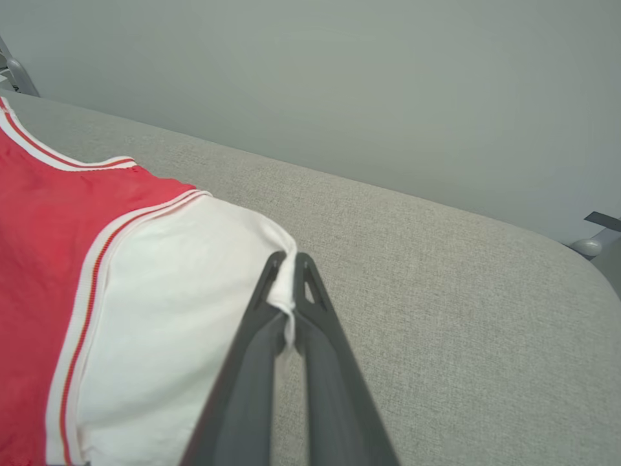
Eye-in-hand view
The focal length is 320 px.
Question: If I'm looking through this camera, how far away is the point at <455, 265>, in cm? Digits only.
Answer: 31.0

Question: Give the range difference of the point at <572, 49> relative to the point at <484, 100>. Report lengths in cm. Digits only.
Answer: -6.7

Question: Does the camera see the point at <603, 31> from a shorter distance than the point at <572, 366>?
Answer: no

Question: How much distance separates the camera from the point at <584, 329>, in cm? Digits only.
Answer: 29.7

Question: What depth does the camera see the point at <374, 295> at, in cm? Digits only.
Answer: 27.1

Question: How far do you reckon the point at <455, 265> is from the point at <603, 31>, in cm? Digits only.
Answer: 28.5

